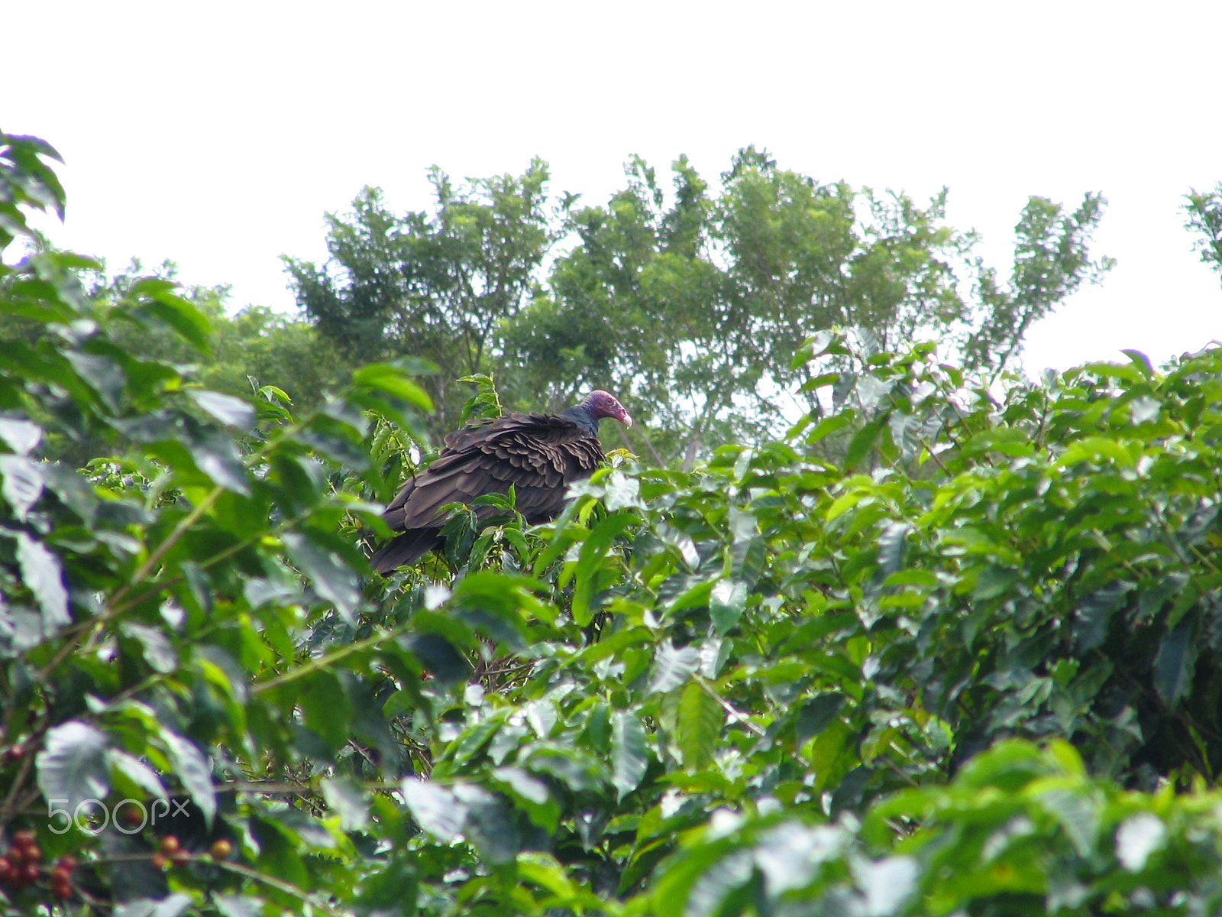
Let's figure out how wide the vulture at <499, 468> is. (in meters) 0.241 m
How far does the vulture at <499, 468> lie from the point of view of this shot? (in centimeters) 338.2 cm
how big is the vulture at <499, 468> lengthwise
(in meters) 0.620 m
